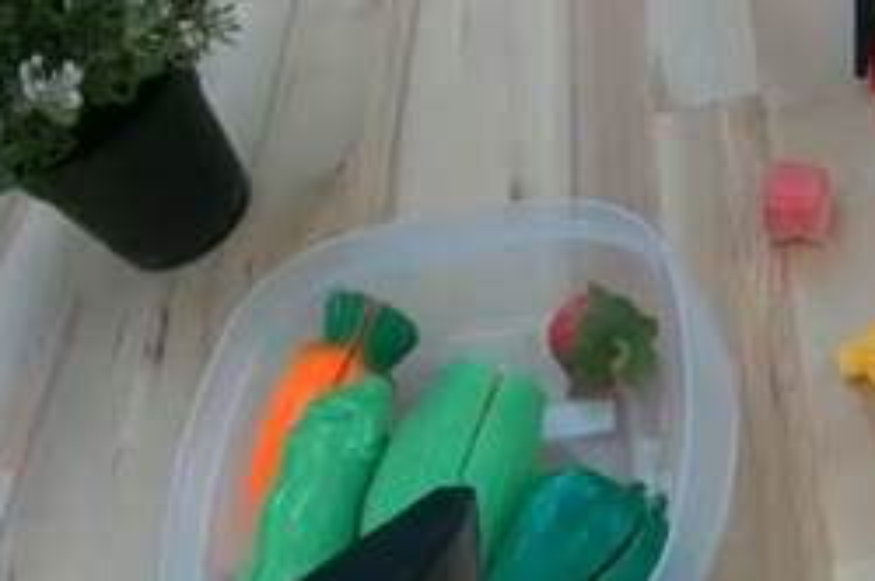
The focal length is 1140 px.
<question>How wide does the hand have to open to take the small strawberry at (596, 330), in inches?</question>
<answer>1.3 in</answer>
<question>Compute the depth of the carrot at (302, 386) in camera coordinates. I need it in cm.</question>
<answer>36.7 cm</answer>
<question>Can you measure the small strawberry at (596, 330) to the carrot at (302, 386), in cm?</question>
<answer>9.7 cm</answer>
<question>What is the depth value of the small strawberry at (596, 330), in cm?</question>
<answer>35.9 cm</answer>
